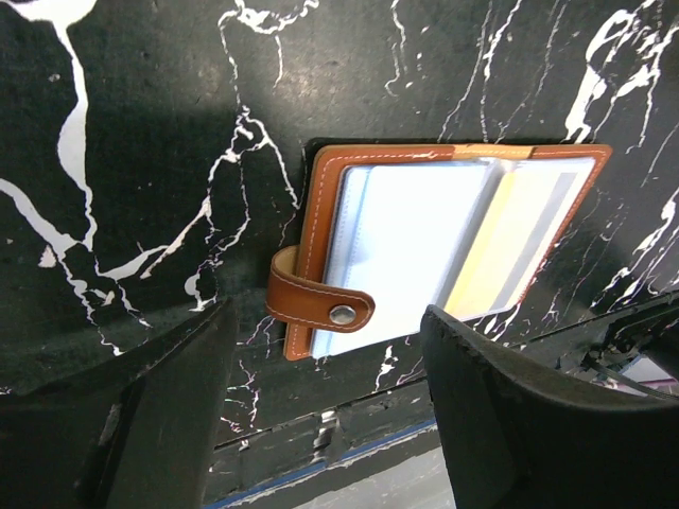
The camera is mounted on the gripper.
> If the two vertical halves of the frame changed places, would the wallet near (x=451, y=227) be found to the right of the centre line?
no
> If only the right half of the picture were kept, would the wallet near (x=451, y=227) be cropped out?
no
